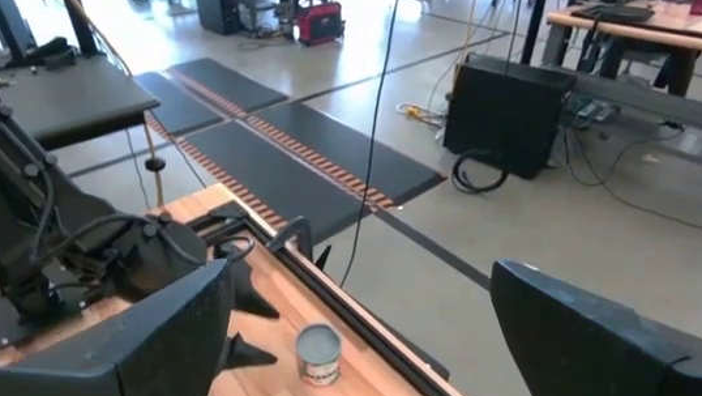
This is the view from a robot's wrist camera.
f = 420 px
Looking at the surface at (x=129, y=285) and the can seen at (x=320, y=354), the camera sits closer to the surface at (x=129, y=285).
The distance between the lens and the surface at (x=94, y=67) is 1181 mm.
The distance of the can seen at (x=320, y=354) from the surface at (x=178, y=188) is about 2080 mm.
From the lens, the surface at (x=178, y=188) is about 2386 mm away.
